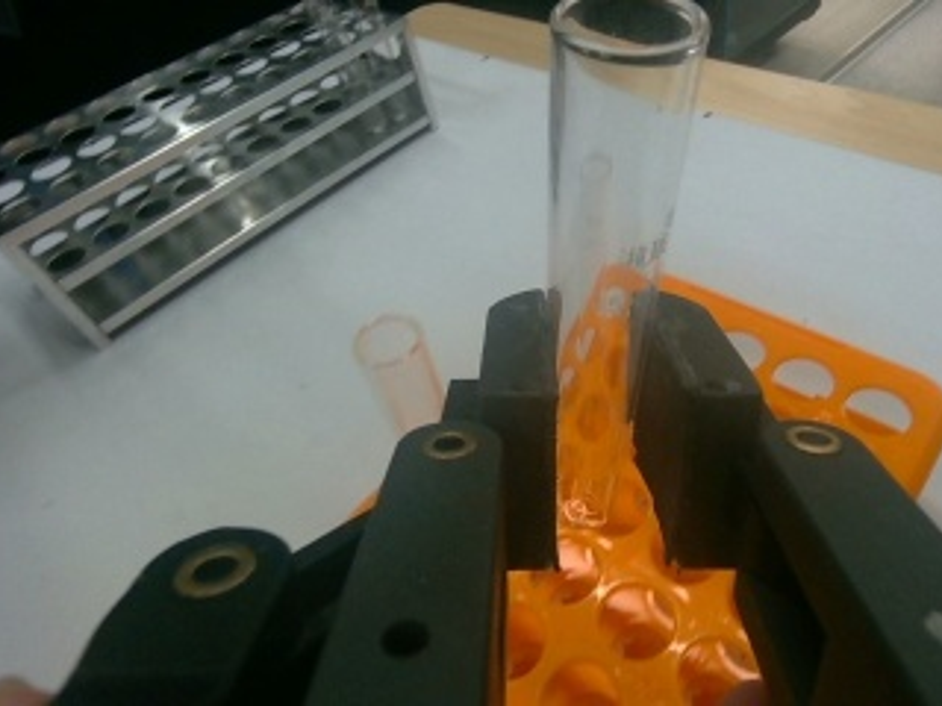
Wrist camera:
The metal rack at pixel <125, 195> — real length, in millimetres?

~238 mm

